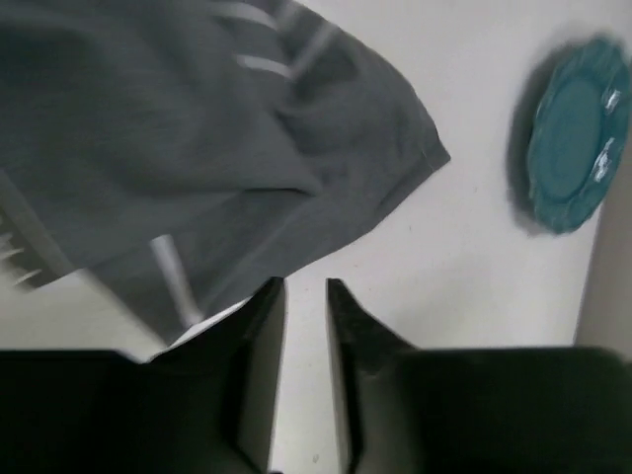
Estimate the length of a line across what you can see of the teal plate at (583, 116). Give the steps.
Physical span: about 19.5 cm
Edges: (551, 229), (605, 39)
Span in pixels = sqrt((605 - 551)^2 + (229 - 39)^2) = 198 px
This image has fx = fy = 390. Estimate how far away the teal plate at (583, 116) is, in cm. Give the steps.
Distance = focal length * physical span / span in pixels = 390 * 19.5 / 198 = 38.4 cm
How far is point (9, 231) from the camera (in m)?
0.171
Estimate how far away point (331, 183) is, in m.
0.252
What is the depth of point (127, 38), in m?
0.143
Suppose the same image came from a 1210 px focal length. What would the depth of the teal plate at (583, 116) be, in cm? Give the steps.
Distance = focal length * physical span / span in pixels = 1210 * 19.5 / 198 = 119.2 cm
